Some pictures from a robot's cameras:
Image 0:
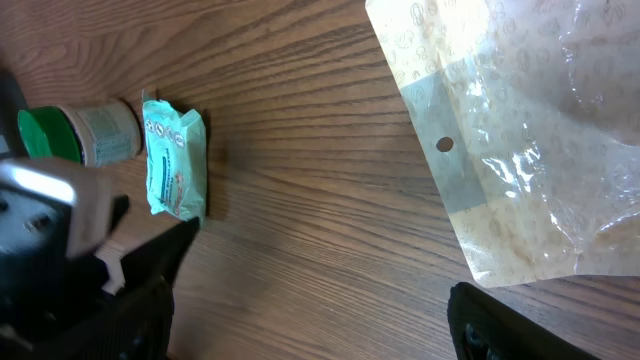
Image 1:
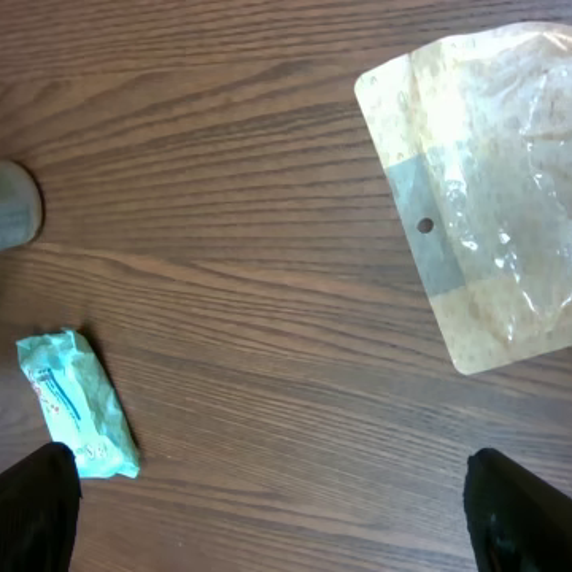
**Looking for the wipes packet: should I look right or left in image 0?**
left

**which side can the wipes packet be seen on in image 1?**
left

